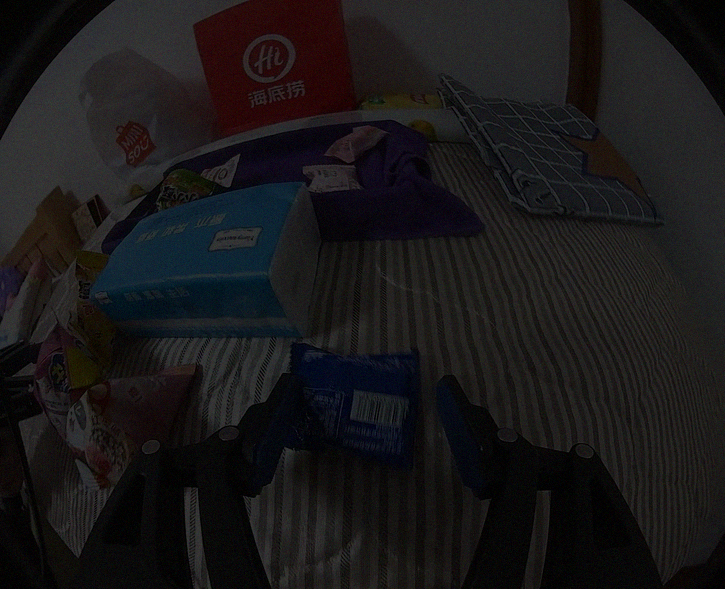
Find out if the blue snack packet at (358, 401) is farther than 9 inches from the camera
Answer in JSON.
{"estimate": false}
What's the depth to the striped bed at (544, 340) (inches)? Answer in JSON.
{"estimate_in": 5}
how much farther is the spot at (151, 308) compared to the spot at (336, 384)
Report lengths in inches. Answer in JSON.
{"estimate_in": 1}
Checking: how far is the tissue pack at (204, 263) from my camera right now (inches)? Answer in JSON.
{"estimate_in": 5}
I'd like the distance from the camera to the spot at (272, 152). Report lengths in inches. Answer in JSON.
{"estimate_in": 12}
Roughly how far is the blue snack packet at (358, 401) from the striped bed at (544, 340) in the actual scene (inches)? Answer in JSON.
{"estimate_in": 4}
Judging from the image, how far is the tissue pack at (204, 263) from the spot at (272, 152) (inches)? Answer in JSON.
{"estimate_in": 11}
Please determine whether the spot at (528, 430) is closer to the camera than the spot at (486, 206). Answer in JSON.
{"estimate": true}
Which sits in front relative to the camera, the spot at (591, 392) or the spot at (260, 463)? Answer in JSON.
{"estimate": "spot at (260, 463)"}
